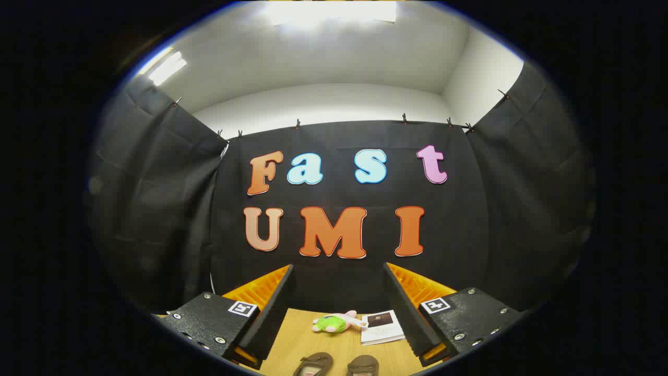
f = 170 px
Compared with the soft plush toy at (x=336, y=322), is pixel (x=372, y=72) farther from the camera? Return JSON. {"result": true}
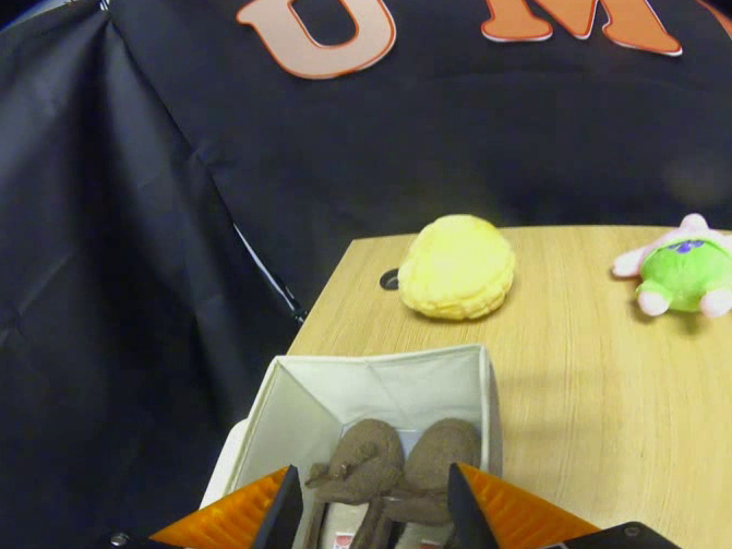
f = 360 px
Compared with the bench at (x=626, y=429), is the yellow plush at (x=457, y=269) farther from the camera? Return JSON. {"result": true}
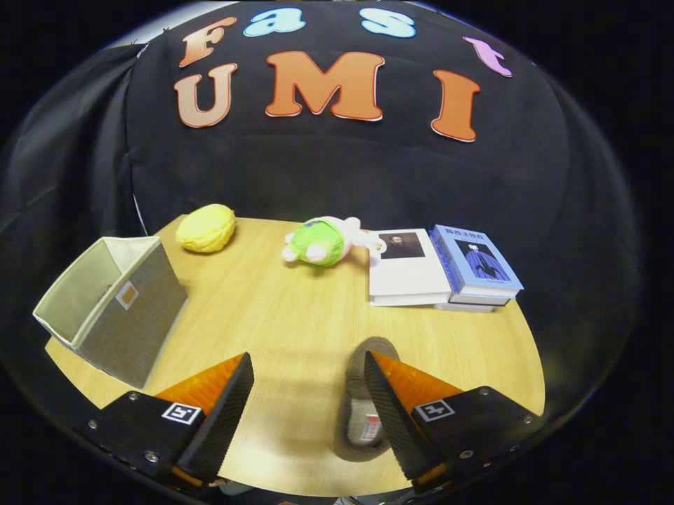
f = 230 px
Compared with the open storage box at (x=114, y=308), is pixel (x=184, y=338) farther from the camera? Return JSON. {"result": true}
